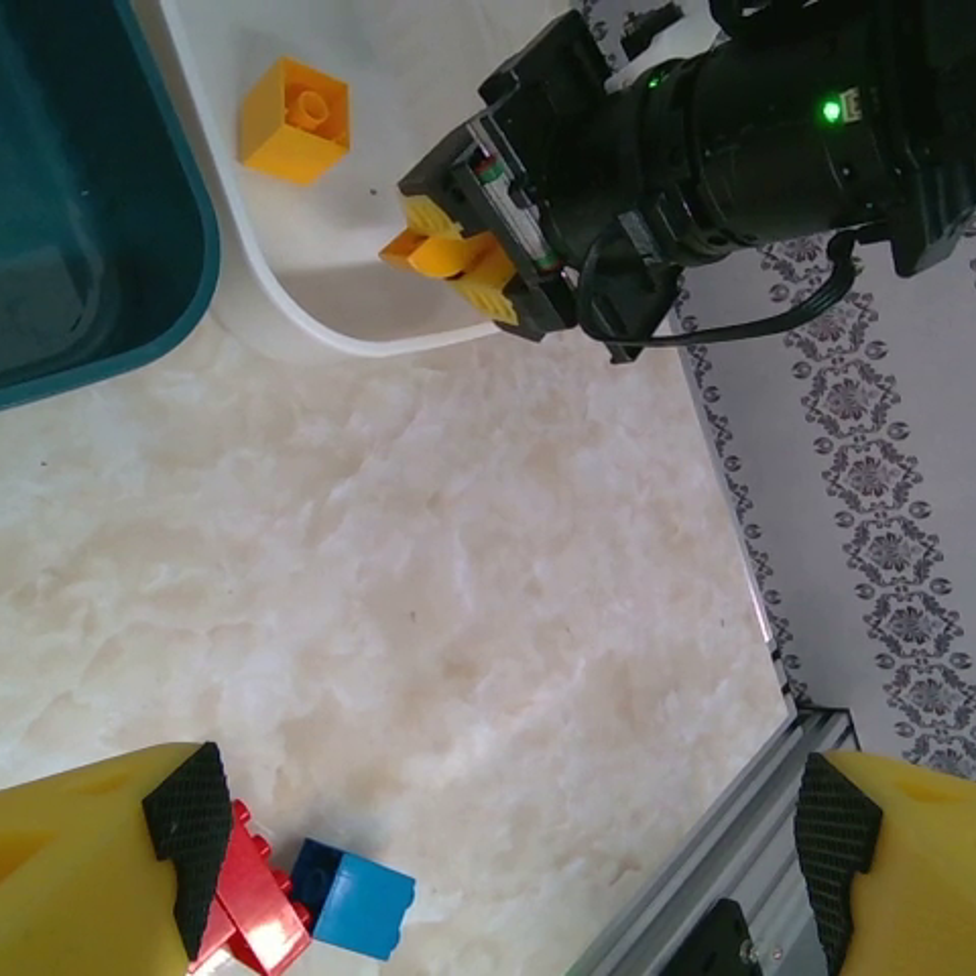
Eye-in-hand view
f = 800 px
Compared with panning left, does panning the camera right carry less or more chance of the loose orange brick at (295,118) blocking the middle of the view?
less
Nudging the loose orange brick at (295,118) sideways with fingers on its left side in the camera's view: toward the gripper or away from the gripper?
toward the gripper
